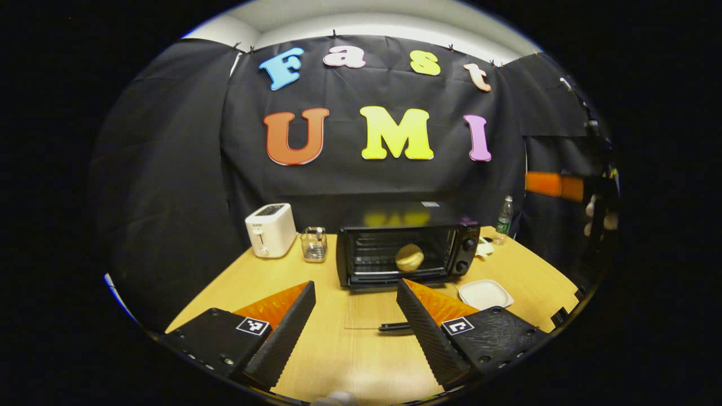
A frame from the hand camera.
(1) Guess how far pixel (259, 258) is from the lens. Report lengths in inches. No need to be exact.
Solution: 19 inches
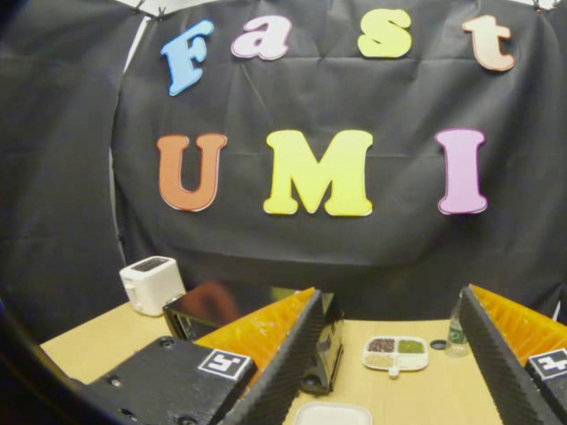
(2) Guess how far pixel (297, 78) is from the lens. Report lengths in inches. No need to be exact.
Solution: 37 inches
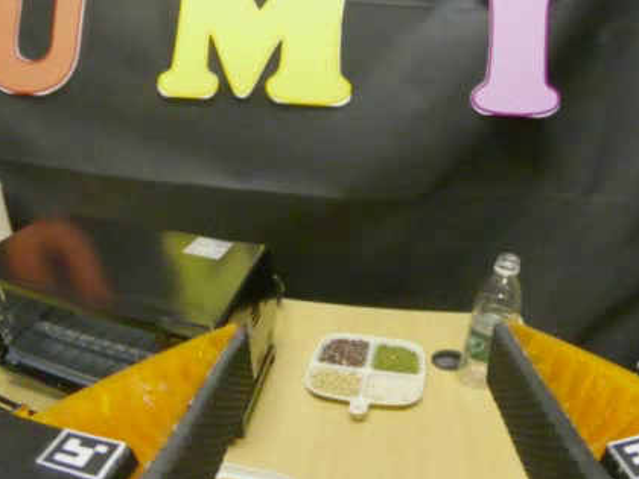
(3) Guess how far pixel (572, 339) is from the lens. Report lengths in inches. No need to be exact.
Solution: 37 inches
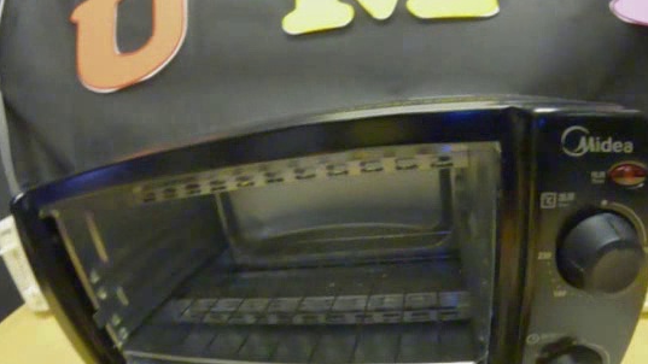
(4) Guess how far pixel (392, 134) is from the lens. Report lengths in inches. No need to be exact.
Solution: 6 inches
